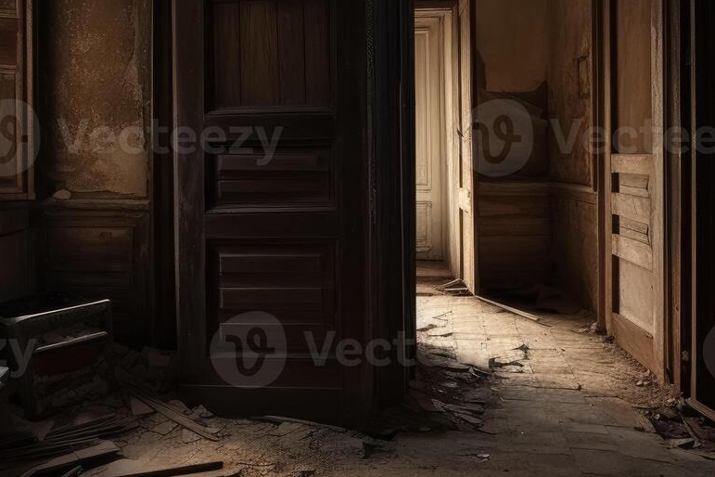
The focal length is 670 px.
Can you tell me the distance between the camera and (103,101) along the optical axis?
357cm

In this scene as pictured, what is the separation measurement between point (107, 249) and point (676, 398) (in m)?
3.13

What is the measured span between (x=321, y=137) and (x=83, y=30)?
1524mm

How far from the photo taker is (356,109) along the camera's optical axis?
10.4 feet

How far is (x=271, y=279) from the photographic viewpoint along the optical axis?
3.34 metres

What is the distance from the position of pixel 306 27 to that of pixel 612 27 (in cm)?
246

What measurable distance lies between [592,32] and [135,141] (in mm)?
3518

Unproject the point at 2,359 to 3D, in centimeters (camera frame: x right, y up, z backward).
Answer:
(-164, -55, -309)

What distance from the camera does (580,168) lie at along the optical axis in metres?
5.89

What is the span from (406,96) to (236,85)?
900mm

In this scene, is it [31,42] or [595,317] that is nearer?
[31,42]

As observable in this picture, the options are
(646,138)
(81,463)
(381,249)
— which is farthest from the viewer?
(646,138)

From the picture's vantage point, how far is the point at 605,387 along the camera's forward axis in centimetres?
405

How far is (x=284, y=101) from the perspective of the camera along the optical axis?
322 cm

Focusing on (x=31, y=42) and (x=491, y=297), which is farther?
(x=491, y=297)

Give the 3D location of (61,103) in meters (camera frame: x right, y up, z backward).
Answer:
(-1.64, 0.75, -3.58)

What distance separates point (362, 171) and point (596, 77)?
275 centimetres

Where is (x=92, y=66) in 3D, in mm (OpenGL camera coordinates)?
(-1463, 948, -3550)

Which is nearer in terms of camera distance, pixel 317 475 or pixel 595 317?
pixel 317 475

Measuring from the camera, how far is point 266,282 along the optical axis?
3.34 meters

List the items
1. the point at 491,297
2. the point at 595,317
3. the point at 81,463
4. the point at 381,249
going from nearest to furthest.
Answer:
the point at 81,463, the point at 381,249, the point at 595,317, the point at 491,297

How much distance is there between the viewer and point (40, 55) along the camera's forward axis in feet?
11.5

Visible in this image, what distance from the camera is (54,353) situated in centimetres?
315
